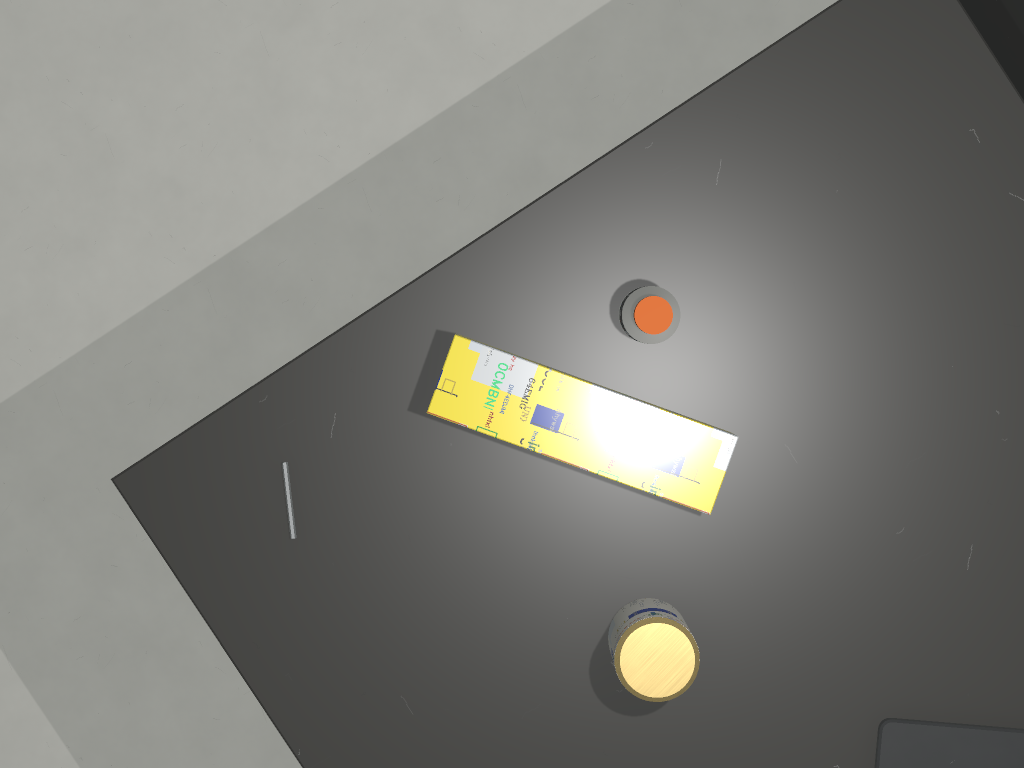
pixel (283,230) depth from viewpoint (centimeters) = 258
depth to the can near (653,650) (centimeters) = 176
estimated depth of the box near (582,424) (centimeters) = 181
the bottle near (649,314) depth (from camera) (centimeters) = 177
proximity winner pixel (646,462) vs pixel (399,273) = pixel (646,462)
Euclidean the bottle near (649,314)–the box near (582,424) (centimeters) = 11
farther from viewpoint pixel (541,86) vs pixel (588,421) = pixel (541,86)
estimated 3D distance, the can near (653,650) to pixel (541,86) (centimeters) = 98
